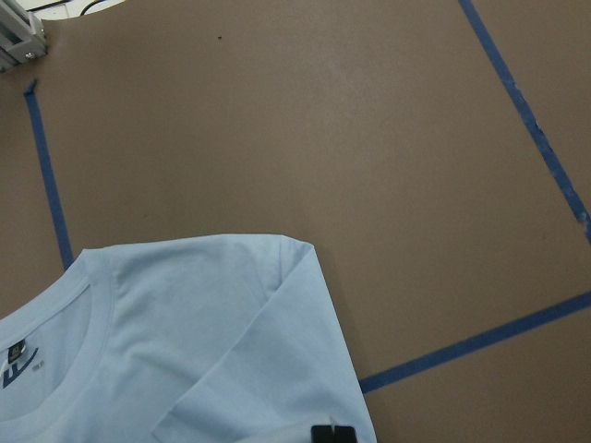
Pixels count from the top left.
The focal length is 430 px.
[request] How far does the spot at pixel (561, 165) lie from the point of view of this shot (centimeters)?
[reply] 33.7 cm
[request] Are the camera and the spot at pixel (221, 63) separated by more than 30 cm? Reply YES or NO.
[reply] YES
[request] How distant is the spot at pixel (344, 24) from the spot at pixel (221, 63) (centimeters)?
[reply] 11.7 cm
